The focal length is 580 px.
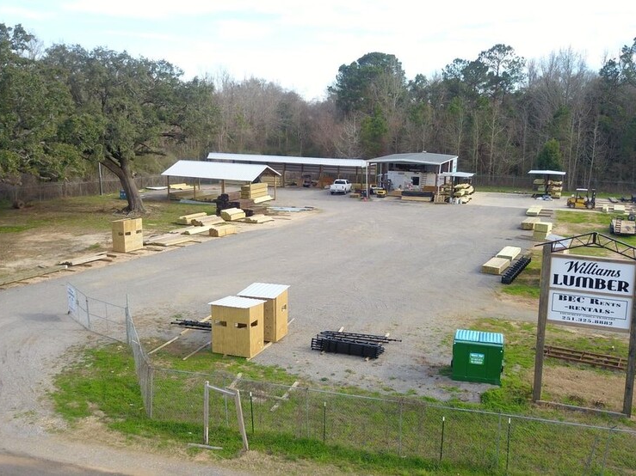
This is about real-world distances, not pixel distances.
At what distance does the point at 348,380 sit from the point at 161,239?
21419 mm

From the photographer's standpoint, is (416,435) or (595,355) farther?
(595,355)

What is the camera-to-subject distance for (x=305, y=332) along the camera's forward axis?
59.6 ft

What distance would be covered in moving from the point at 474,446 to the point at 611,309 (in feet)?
15.6

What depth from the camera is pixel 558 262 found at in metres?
13.4

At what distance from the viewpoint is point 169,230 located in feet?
122

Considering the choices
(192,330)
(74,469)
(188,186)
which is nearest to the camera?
(74,469)

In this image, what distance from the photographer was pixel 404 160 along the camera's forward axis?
58.3 meters

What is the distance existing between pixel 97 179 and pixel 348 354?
4873cm

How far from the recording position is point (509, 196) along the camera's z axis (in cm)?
6157

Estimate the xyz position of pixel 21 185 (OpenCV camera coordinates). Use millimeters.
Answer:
(-24261, -4343, 49077)

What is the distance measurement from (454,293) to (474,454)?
12530 mm

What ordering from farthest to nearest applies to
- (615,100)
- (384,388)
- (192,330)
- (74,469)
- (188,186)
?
(615,100)
(188,186)
(192,330)
(384,388)
(74,469)

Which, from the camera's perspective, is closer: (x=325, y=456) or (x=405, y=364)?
(x=325, y=456)

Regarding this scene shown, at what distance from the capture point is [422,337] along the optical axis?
17.7 metres

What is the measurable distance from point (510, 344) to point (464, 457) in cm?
710

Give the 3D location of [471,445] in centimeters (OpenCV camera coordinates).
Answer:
(294, 398, 1109)

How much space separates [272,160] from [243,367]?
54.1m

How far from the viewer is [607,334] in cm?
1803

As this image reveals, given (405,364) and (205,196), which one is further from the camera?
(205,196)

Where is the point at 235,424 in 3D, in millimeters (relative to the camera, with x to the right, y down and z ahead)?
(-1697, 3859, 12133)

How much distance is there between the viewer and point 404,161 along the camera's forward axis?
58.5 m

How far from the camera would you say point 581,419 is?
1235 cm
